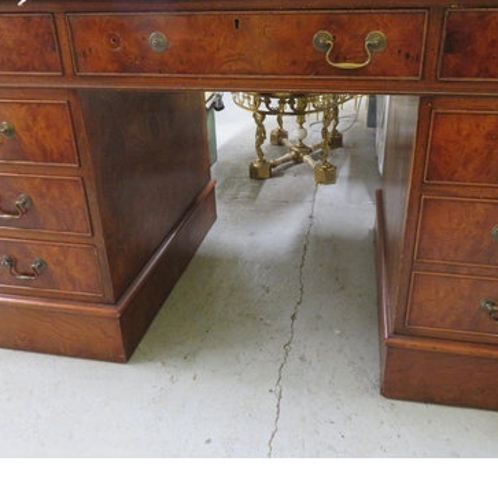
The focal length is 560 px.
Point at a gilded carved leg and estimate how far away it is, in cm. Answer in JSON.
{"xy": [261, 135], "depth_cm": 198.9}
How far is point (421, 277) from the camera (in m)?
0.929
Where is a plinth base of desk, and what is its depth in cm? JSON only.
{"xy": [87, 317], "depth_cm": 108.4}
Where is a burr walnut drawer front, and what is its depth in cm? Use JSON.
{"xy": [251, 44], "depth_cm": 82.6}
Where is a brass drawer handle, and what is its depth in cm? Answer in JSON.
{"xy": [329, 44], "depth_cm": 80.3}
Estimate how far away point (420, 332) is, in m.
0.970
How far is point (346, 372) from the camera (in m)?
1.090
